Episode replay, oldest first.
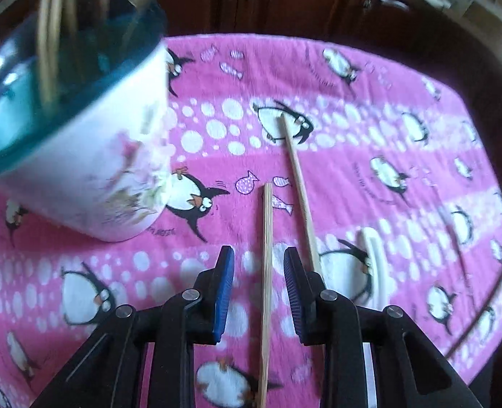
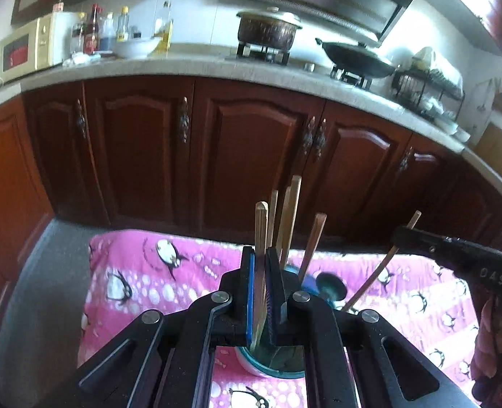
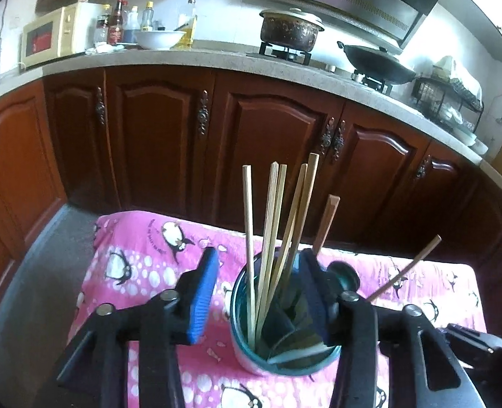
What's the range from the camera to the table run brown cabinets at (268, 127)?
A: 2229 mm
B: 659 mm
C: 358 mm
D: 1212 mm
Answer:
B
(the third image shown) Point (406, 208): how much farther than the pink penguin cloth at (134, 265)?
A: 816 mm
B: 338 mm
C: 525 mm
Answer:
C
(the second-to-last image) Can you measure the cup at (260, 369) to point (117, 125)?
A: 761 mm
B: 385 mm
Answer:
A
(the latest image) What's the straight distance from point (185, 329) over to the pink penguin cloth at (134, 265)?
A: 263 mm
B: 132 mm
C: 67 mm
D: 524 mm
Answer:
A
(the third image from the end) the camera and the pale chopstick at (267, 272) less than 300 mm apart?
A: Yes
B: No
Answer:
A
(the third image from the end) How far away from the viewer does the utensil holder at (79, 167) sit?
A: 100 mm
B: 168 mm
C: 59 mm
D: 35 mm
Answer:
C
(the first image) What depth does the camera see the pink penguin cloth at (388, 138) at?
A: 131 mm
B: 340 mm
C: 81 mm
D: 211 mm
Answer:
D
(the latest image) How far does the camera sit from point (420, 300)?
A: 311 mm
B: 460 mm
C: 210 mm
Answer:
A
